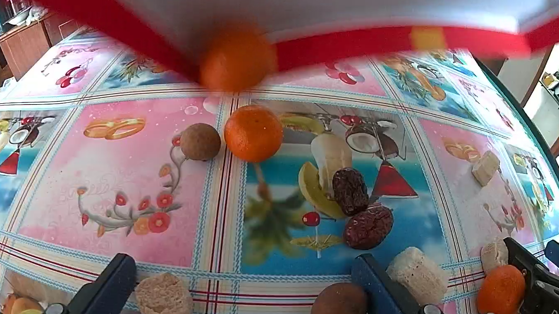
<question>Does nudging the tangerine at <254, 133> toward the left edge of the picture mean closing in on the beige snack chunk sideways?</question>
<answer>Yes</answer>
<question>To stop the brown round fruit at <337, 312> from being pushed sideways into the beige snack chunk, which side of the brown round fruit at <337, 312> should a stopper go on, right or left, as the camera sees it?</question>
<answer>Left</answer>
